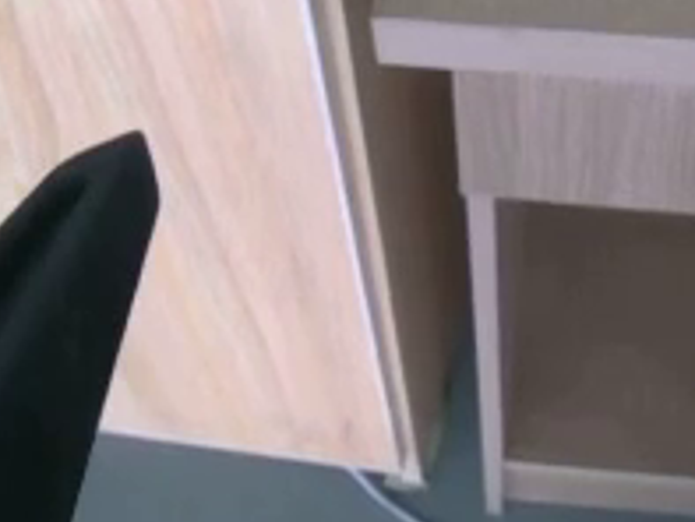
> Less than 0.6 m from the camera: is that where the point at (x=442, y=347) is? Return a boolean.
false
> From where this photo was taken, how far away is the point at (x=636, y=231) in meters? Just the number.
1.055
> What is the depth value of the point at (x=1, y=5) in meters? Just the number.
0.564
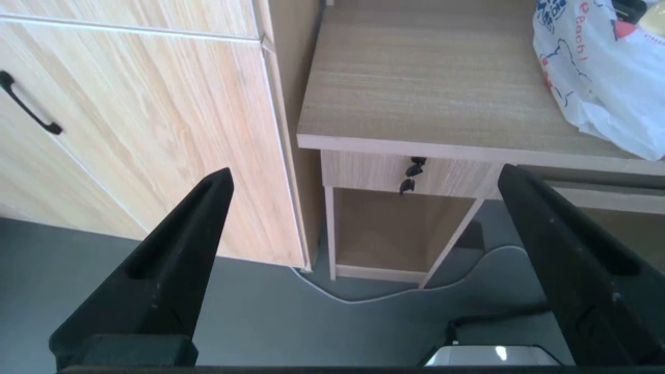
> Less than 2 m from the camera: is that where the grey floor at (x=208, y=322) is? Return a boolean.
true
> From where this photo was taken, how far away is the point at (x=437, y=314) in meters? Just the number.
1.003
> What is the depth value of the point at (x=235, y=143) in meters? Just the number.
0.556
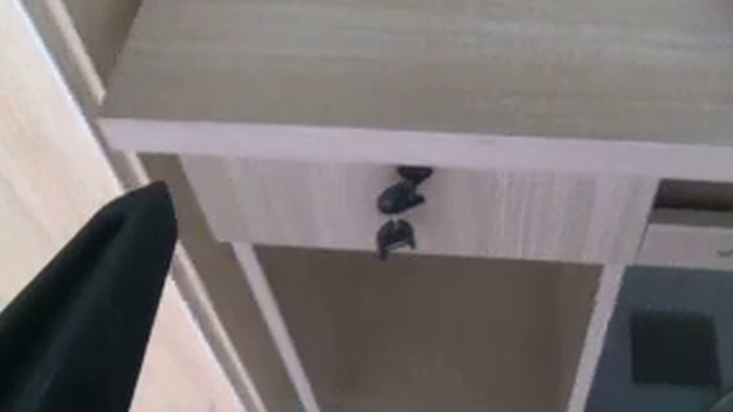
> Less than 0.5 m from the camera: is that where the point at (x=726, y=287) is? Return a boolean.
false
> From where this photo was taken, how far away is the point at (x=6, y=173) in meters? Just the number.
0.611
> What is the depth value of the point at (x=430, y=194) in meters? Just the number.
0.512
